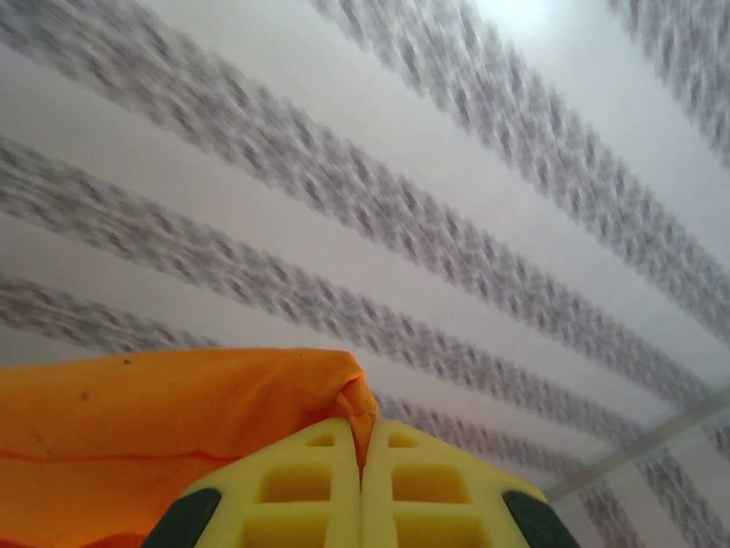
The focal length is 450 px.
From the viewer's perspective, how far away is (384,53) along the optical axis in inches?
13.19

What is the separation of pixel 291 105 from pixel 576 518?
0.974m

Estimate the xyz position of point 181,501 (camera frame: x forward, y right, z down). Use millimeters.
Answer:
(61, -24, 31)

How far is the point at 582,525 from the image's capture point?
35.07 inches

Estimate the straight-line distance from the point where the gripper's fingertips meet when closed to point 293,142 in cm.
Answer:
31.5

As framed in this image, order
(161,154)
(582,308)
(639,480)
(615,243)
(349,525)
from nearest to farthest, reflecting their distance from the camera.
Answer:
(349,525)
(161,154)
(615,243)
(582,308)
(639,480)

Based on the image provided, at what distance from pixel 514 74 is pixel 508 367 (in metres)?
0.410

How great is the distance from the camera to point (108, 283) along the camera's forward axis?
1.395 ft

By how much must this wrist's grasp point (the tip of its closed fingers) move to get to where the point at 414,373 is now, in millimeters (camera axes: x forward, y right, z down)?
(515, 77, 96)

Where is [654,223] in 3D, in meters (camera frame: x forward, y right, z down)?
(0.502, 0.335, -0.062)

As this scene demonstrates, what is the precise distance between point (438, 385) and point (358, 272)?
0.254 meters

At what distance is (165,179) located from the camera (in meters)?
0.368

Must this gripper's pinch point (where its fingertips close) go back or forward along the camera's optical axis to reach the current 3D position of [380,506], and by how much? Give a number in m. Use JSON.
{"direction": "back", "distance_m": 0.034}

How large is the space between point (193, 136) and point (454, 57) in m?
0.213

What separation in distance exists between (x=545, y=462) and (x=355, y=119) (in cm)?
80.1

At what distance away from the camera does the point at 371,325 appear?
1.739 ft

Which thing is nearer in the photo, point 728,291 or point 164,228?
point 164,228

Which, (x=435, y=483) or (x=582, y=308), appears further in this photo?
(x=582, y=308)

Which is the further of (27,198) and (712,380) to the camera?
(712,380)

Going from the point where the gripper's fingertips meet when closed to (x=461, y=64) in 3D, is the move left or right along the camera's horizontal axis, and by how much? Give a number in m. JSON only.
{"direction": "right", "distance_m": 0.081}

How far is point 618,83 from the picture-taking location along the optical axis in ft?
1.265

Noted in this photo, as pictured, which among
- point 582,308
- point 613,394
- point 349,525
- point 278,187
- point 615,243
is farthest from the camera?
point 613,394

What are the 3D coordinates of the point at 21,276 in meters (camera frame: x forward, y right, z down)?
(0.403, -0.306, -0.001)

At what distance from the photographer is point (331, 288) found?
0.480 meters

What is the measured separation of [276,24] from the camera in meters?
0.309

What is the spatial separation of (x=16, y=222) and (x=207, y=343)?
21.2 cm

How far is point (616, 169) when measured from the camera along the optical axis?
44.4cm
